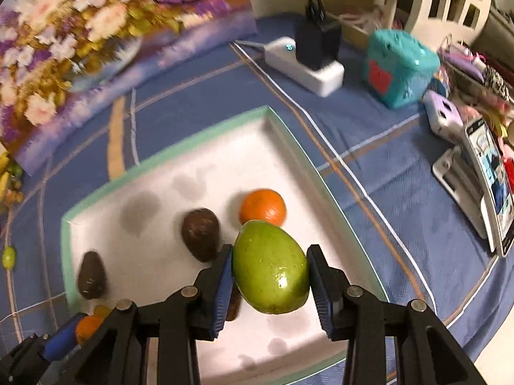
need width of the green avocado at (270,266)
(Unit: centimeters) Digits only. 3.8
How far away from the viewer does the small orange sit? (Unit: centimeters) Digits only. 17.0
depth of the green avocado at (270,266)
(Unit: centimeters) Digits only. 9.9
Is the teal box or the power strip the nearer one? teal box
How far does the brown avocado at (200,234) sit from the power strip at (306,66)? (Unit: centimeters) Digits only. 23.3
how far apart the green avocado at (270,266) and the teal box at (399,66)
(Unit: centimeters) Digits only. 24.9
